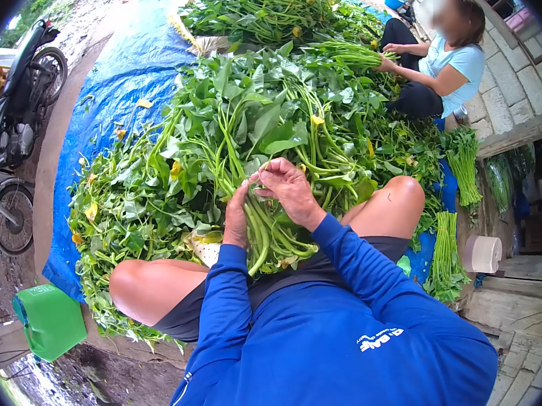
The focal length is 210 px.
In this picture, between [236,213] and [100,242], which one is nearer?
[236,213]

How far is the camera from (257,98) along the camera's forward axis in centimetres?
44.0

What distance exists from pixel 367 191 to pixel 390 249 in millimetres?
155

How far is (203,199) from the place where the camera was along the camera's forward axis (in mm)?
756

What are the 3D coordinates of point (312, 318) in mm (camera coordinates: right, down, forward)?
(65, 182, 293)

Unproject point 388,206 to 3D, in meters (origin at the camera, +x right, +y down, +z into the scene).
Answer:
(0.276, 0.007, 0.443)

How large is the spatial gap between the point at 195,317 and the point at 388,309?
0.37 meters

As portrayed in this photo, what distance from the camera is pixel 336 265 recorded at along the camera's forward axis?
1.283 feet

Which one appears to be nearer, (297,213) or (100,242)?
(297,213)

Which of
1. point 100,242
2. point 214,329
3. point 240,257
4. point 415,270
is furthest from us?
point 415,270

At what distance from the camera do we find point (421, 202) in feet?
1.40

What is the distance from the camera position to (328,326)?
0.27 metres

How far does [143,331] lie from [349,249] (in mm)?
823

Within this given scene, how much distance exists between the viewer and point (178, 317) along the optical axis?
13.60 inches

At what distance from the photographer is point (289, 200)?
0.39 meters

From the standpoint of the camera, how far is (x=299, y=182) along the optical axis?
40.2 centimetres

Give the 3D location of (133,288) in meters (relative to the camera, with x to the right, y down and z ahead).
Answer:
(-0.265, 0.161, 0.317)

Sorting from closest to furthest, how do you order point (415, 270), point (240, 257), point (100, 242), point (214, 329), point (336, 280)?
1. point (214, 329)
2. point (336, 280)
3. point (240, 257)
4. point (100, 242)
5. point (415, 270)

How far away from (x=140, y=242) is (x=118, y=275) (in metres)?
0.27

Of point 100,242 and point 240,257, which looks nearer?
point 240,257

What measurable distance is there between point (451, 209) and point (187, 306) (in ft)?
4.44

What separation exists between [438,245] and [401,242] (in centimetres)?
70.5

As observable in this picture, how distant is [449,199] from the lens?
0.90 metres
